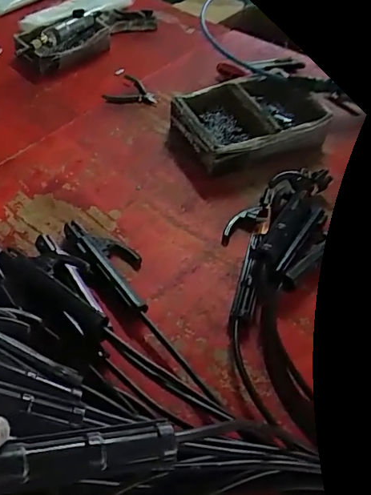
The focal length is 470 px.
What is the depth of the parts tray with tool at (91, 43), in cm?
114.9
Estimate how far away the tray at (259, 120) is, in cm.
88.1
